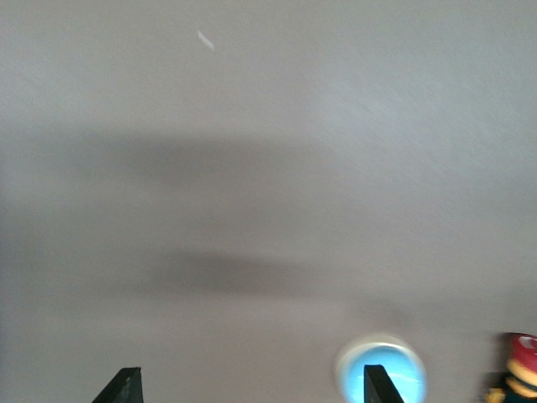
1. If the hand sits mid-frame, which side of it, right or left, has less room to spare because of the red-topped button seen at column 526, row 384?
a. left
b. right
b
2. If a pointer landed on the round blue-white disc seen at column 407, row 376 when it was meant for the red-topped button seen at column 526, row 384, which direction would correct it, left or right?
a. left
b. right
b
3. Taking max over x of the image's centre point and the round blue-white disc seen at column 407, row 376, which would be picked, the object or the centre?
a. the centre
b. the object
b
